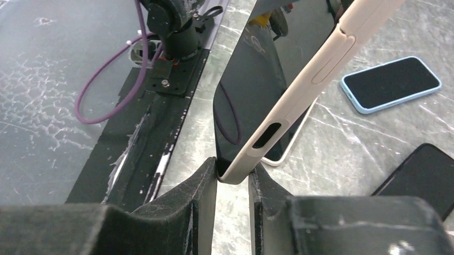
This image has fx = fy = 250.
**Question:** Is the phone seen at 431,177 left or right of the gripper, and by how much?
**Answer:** 0.254 m right.

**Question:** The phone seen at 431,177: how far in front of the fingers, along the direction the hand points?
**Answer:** Close to 0.082 m.

